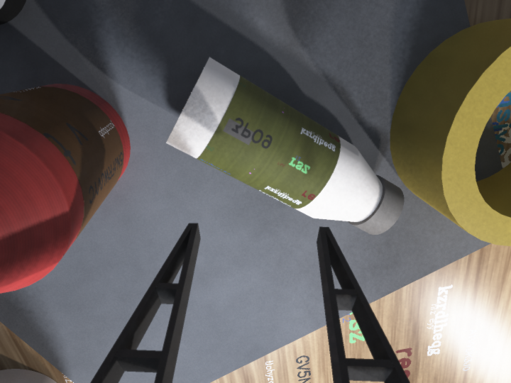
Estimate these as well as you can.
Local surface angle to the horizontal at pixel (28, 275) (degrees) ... 55
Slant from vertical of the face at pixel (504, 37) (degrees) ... 0
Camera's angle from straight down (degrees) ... 24
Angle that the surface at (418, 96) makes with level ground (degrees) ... 90
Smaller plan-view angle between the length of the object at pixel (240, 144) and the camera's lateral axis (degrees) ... 31
